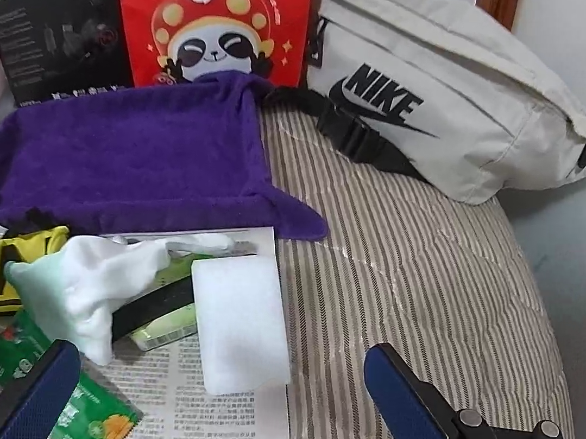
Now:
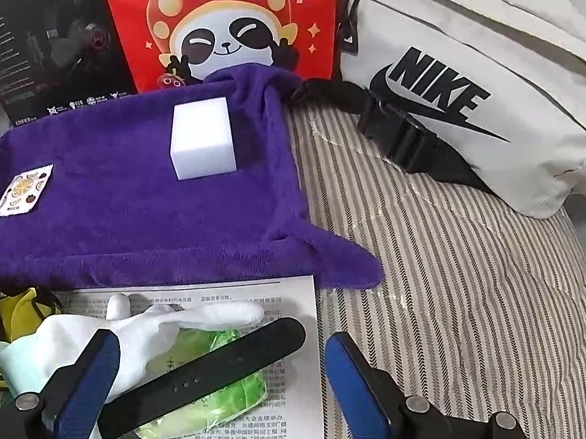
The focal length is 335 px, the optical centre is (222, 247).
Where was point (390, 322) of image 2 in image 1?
[334, 265]
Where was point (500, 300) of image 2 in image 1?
[428, 258]
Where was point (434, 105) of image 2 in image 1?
[379, 109]
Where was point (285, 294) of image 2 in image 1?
[252, 239]
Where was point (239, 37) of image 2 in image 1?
[225, 47]
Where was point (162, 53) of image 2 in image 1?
[160, 55]
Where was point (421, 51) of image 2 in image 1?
[371, 67]
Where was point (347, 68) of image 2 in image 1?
[312, 78]
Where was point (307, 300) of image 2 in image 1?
[268, 245]
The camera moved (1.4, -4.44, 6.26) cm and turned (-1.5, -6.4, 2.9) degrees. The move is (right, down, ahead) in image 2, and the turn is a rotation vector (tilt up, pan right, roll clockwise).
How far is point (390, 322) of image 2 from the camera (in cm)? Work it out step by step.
Same point in image 1: (334, 265)
Lens distortion: too large to triangulate
Depth ≈ 18.9 cm
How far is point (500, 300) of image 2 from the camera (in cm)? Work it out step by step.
Same point in image 1: (428, 258)
Lens distortion: too large to triangulate
Depth ≈ 17.9 cm
